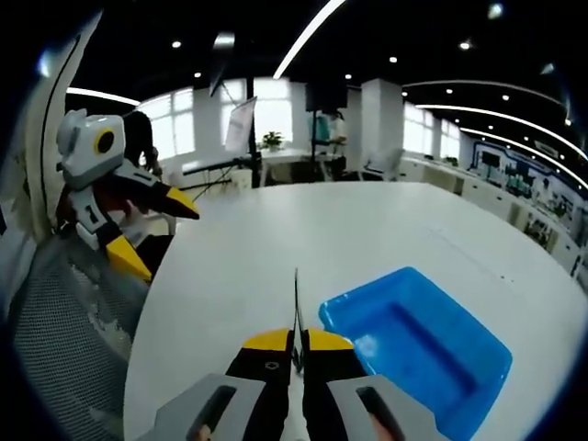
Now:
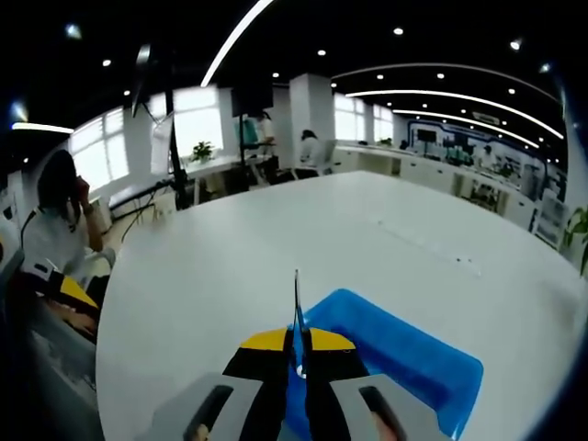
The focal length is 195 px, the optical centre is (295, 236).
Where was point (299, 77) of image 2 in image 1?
[370, 81]
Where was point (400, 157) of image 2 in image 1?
[463, 177]
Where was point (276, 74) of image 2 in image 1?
[348, 76]
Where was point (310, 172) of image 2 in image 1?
[376, 177]
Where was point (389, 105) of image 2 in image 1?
[456, 121]
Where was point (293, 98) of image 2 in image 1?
[364, 102]
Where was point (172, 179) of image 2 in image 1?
[249, 158]
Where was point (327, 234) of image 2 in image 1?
[393, 230]
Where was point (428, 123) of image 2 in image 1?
[493, 146]
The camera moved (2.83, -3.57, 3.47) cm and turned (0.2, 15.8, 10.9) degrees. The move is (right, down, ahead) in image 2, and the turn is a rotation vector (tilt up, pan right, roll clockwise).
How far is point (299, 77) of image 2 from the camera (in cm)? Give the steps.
In image 1: (370, 81)
Lens distortion: too large to triangulate
Depth by eye ≈ 305.2 cm
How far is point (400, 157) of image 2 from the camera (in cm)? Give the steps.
In image 1: (463, 177)
Lens distortion: too large to triangulate
Depth by eye ≈ 219.9 cm
